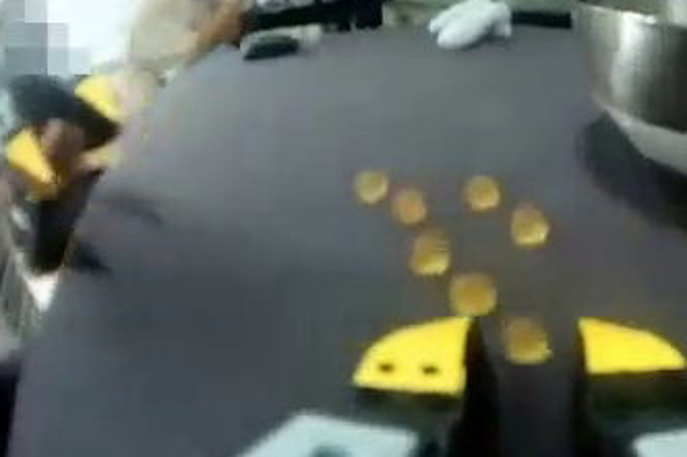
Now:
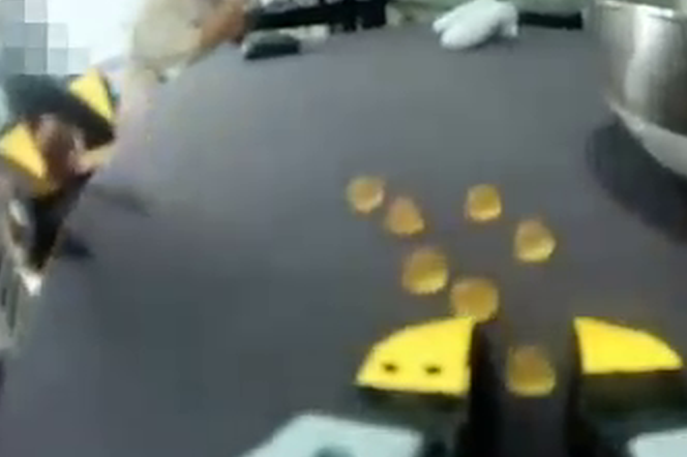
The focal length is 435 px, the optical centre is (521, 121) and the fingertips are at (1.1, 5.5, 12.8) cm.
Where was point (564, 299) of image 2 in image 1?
[558, 282]
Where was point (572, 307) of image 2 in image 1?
[565, 290]
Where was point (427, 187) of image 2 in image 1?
[429, 178]
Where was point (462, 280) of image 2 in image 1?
[460, 275]
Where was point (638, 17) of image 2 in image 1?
[622, 22]
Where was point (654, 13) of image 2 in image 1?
[637, 19]
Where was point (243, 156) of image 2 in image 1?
[246, 154]
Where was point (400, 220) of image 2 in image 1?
[404, 210]
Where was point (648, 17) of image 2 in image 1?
[631, 23]
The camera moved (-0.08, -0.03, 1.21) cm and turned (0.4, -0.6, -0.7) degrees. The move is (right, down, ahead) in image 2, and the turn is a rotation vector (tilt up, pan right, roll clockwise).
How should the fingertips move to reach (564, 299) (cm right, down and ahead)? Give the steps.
In image 1: (558, 282)
Lens distortion: too large to triangulate
Depth ≈ 14.0 cm
Right of the camera ≈ 1.5 cm
Down from the camera ≈ 6.1 cm
Offset = (right, down, depth) - fingertips = (1.5, 6.1, 14.0) - (1.1, 5.5, 12.8) = (0.4, 0.6, 1.2) cm
Between the fingers? maybe
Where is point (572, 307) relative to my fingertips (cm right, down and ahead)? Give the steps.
In image 1: (565, 290)
Lens distortion: too large to triangulate
Depth ≈ 13.7 cm
Right of the camera ≈ 1.7 cm
Down from the camera ≈ 6.3 cm
Offset = (right, down, depth) - fingertips = (1.7, 6.3, 13.7) - (1.1, 5.5, 12.8) = (0.6, 0.8, 0.9) cm
Between the fingers? maybe
